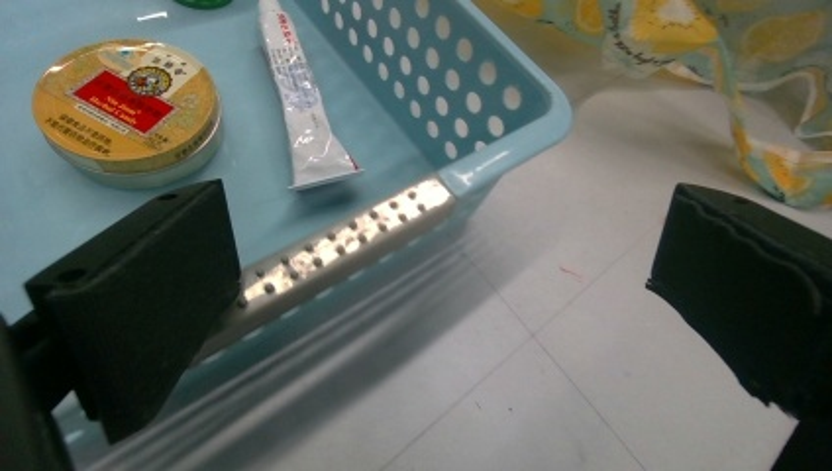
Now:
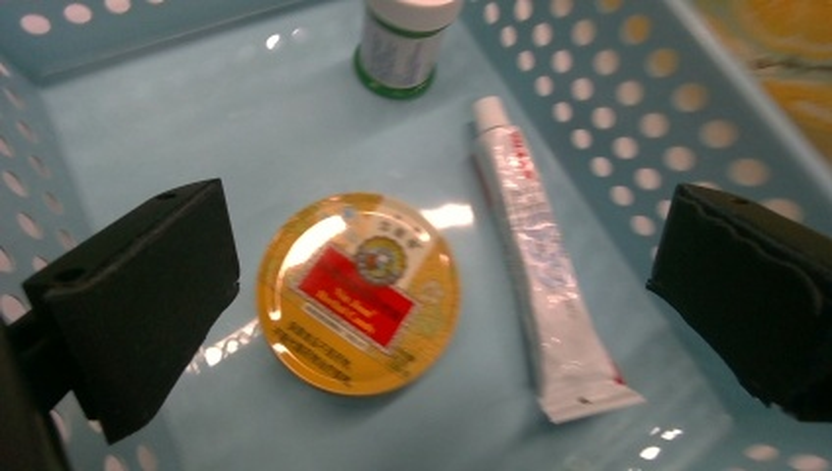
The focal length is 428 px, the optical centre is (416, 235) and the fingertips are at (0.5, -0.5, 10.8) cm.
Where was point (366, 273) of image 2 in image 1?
[135, 88]
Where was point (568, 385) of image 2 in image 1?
[313, 176]
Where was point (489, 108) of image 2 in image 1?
[266, 1]
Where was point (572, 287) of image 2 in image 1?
[317, 107]
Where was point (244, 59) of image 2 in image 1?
out of view
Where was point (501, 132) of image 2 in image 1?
[271, 14]
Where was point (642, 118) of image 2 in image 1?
out of view
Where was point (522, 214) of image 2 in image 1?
[281, 64]
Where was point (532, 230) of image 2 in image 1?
[288, 73]
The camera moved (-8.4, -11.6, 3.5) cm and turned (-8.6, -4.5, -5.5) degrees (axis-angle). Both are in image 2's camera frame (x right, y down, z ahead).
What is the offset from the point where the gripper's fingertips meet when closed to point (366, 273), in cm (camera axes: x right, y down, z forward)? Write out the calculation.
Match in image 1: (135, 88)
Lens distortion: small
Corrected for the turn = (135, 88) rotated by (8.6, 4.5, 5.5) degrees = (182, -5)
Parallax in y = -5 - 273 = -278 px
Pixels from centre = -5 - 235 = -240 px
Depth = (focal length · move down - pixels from centre · move ahead) / parallax = (428 · (-11.6) - (-240) · 3.5) / (-278) = (-4964.8 - (-840)) / (-278) = -4124.8 / (-278) = 14.8 cm
Right of the camera = (x - centre x) · depth / focal length = (366 - 416) · 14.8 / 428 = -1.7 cm
Down from the camera = (y - centre y) · depth / focal length = (273 - 235) · 14.8 / 428 = 1.3 cm
From the fingertips = (right, down, depth) - fingertips = (-1.7, 1.3, 14.8) - (0.5, -0.5, 10.8) = (-2.2, 1.8, 4.0) cm
Between the fingers? no
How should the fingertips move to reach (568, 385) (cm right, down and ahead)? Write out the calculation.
Match in image 1: (313, 176)
Lens distortion: small
Corrected for the turn = (313, 176) rotated by (8.6, 4.5, 5.5) degrees = (354, 102)
Parallax in y = 102 - 385 = -283 px
Pixels from centre = 102 - 235 = -133 px
Depth = (focal length · move down - pixels from centre · move ahead) / parallax = (428 · (-11.6) - (-133) · 3.5) / (-283) = (-4964.8 - (-465.5)) / (-283) = -4499.3 / (-283) = 15.9 cm
Right of the camera = (x - centre x) · depth / focal length = (568 - 416) · 15.9 / 428 = 5.6 cm
Down from the camera = (y - centre y) · depth / focal length = (385 - 235) · 15.9 / 428 = 5.6 cm
From the fingertips = (right, down, depth) - fingertips = (5.6, 5.6, 15.9) - (0.5, -0.5, 10.8) = (5.1, 6.1, 5.1) cm
Between the fingers? no
